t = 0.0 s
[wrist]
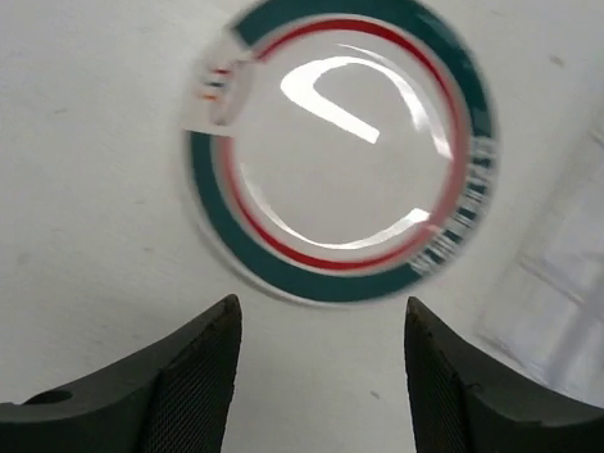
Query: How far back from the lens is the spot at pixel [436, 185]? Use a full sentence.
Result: Along the camera's viewing axis, the spot at pixel [436, 185] is 34.3 centimeters out.
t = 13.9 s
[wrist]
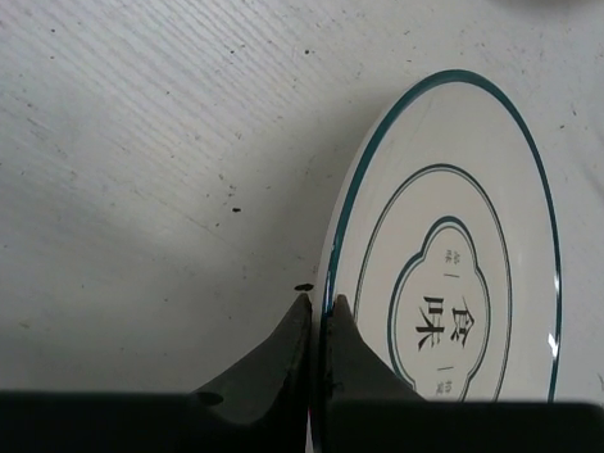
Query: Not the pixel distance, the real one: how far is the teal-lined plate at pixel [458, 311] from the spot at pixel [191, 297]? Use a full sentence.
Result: In the real scene, the teal-lined plate at pixel [458, 311] and the spot at pixel [191, 297] are separated by 11.4 centimeters, point to point.
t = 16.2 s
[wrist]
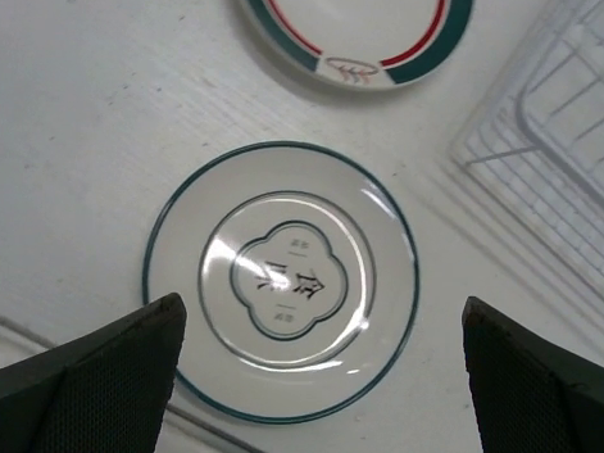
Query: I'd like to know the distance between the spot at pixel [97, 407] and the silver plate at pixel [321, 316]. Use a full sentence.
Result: distance from the spot at pixel [97, 407] to the silver plate at pixel [321, 316] is roughly 29.1 centimeters
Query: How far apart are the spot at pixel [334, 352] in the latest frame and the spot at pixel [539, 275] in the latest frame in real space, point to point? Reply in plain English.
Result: Straight-line distance, the spot at pixel [334, 352] in the latest frame to the spot at pixel [539, 275] in the latest frame: 20.1 centimeters.
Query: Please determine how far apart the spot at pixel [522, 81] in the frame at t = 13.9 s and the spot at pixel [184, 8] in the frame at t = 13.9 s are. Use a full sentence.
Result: The spot at pixel [184, 8] in the frame at t = 13.9 s lies at a distance from the spot at pixel [522, 81] in the frame at t = 13.9 s of about 16.0 centimeters.
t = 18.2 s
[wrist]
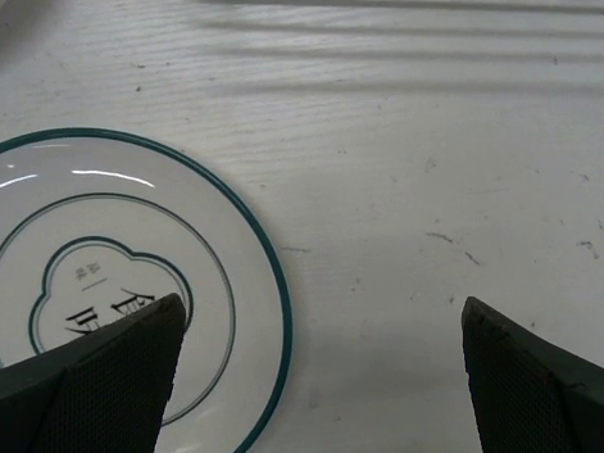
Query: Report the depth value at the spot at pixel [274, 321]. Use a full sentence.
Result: The camera depth at the spot at pixel [274, 321] is 27.9 centimeters.
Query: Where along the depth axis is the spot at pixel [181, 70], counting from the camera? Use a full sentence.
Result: The distance from the camera to the spot at pixel [181, 70] is 27.0 centimeters.
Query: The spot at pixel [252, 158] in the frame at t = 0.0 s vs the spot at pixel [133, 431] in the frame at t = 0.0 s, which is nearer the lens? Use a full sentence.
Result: Of the spot at pixel [252, 158] in the frame at t = 0.0 s and the spot at pixel [133, 431] in the frame at t = 0.0 s, nearest the camera position is the spot at pixel [133, 431] in the frame at t = 0.0 s.
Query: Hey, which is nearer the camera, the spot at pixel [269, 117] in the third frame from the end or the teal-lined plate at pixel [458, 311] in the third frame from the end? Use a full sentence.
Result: Comparing how far the spot at pixel [269, 117] in the third frame from the end and the teal-lined plate at pixel [458, 311] in the third frame from the end are from the camera, the nearer is the spot at pixel [269, 117] in the third frame from the end.
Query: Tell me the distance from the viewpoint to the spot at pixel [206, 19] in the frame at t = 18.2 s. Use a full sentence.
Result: Relative to the camera, the spot at pixel [206, 19] in the frame at t = 18.2 s sits at a depth of 26.8 centimeters.
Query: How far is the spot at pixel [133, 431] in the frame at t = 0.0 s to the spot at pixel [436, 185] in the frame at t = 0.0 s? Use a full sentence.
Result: As the crow flies, the spot at pixel [133, 431] in the frame at t = 0.0 s to the spot at pixel [436, 185] in the frame at t = 0.0 s is 30.0 centimeters.
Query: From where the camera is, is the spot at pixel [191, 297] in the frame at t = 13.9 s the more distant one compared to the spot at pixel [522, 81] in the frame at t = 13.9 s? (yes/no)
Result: no
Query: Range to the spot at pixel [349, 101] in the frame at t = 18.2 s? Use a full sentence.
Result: The camera is separated from the spot at pixel [349, 101] in the frame at t = 18.2 s by 27.0 centimeters.
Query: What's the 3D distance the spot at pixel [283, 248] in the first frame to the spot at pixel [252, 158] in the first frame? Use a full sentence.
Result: The spot at pixel [252, 158] in the first frame lies at a distance from the spot at pixel [283, 248] in the first frame of about 6.1 centimeters.
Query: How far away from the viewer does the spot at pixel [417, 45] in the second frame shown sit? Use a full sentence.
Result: The camera's distance to the spot at pixel [417, 45] in the second frame shown comes out to 20.9 centimeters.
